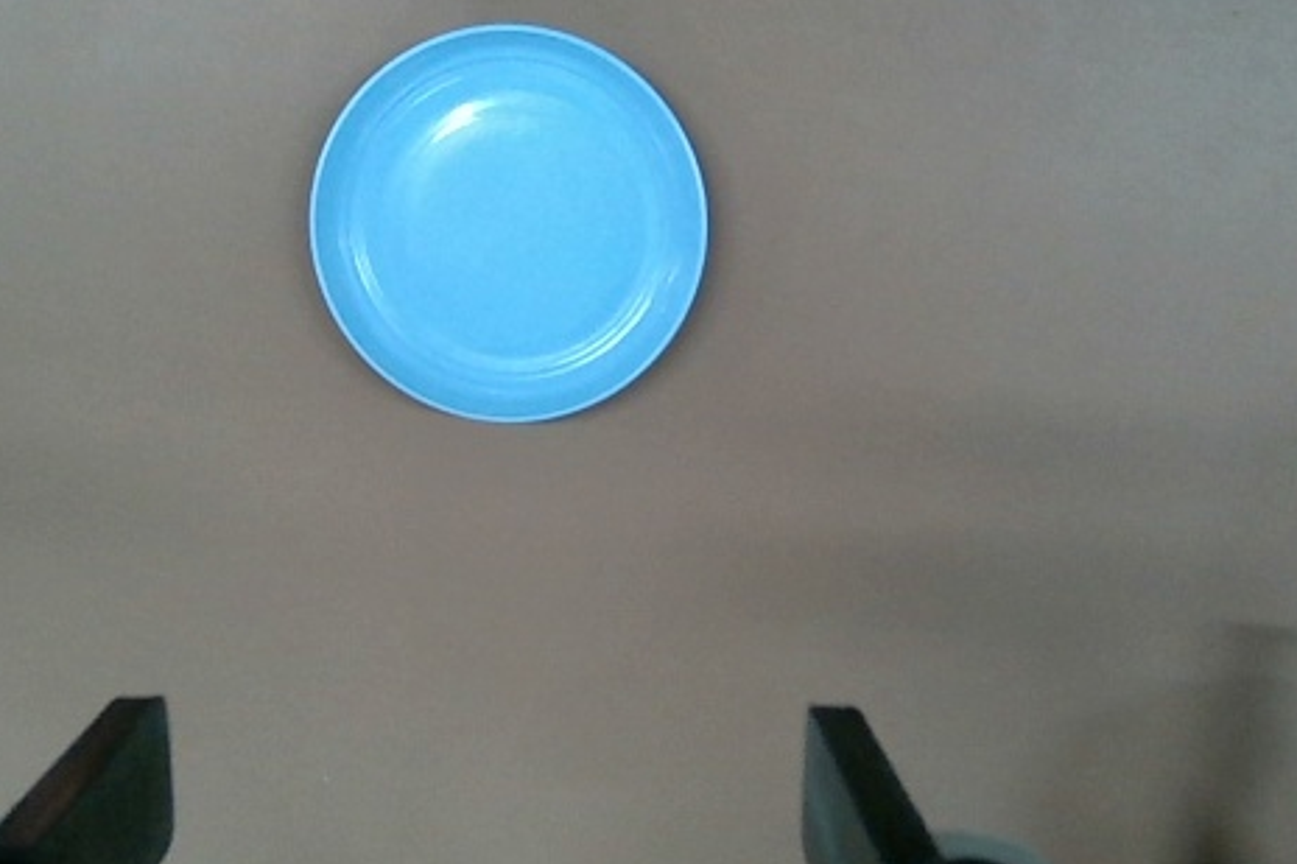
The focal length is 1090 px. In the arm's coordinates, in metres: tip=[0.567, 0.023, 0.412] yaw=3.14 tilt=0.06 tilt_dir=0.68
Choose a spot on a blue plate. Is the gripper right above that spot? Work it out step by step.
Blue plate: at (510, 191)
Spot straight below the gripper: (574, 333)
Error right in the picture: about -0.032 m
Error up in the picture: about 0.074 m
Picture right, in the arm's axes = (cos(yaw), sin(yaw)) = (cos(3.14), sin(3.14)) = (-1.000, 0.002)
Picture up, in the arm's axes = (-sin(yaw), cos(yaw)) = (-0.002, -1.000)
Move = error right * picture right + error up * picture up = -0.032 * (-1.000, 0.002) + 0.074 * (-0.002, -1.000) = (0.032, -0.074) m
New position = tip + move = (0.567, 0.023) + (0.032, -0.074) = (0.599, -0.051) m
Distance to move = sqrt(0.032^2 + (-0.074)^2) = 0.081 m
Lined up (within 0.02 m)? 0.081 >= 0.02, so no
